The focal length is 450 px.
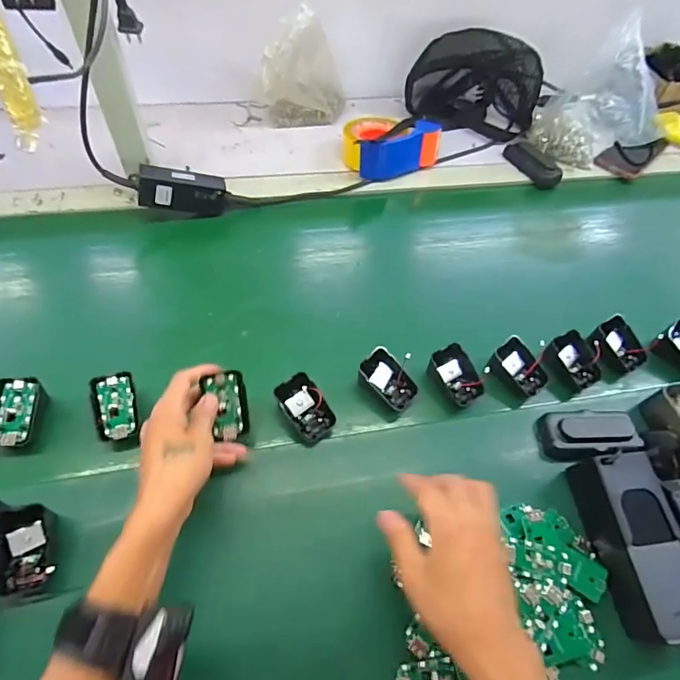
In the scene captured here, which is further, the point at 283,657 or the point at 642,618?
the point at 283,657

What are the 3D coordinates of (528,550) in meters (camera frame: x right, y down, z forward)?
(0.179, 0.200, 0.431)

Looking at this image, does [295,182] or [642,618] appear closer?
[642,618]

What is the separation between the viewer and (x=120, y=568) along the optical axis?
0.326 meters

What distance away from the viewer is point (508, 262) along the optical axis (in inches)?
27.27

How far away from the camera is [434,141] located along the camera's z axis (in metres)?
0.740

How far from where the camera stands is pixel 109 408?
472 millimetres

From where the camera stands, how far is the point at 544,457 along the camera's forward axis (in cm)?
50.3

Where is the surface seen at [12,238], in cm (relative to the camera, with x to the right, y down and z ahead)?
(-45.4, -14.0, 62.9)

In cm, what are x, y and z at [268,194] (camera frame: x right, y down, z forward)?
(-11.0, -22.5, 70.4)

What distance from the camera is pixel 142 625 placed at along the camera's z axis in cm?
30.3

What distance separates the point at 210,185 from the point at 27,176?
1.113ft

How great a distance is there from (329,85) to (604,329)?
24.22 inches

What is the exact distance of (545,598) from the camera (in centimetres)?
41.2

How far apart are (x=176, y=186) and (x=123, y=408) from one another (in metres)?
0.328

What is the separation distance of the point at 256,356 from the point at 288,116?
1.692ft

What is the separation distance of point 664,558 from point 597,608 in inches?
2.94

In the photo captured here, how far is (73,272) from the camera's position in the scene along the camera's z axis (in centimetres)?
63.6

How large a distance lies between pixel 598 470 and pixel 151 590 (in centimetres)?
41.0

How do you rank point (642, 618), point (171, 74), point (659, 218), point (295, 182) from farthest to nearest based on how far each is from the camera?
point (171, 74)
point (659, 218)
point (295, 182)
point (642, 618)

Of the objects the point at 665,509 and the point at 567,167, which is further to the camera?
the point at 567,167

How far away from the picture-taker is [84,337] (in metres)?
0.623

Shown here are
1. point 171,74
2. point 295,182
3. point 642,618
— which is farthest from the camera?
point 171,74
